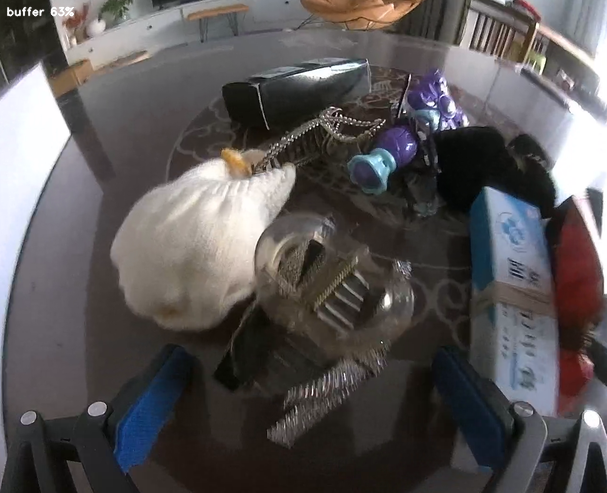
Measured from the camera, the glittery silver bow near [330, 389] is 0.10 m away.
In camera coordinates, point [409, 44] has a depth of 0.39 m.
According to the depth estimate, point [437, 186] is 0.17 m from the camera.
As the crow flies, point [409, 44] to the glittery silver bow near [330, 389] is 0.54 m.
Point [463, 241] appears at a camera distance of 0.15 m.
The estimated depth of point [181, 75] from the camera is 0.29 m.
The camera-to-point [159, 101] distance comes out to 0.25 m.
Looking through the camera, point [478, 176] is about 0.15 m away.
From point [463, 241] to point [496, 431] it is 0.12 m.
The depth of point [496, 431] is 0.05 m.
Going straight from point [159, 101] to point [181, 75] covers 0.07 m.
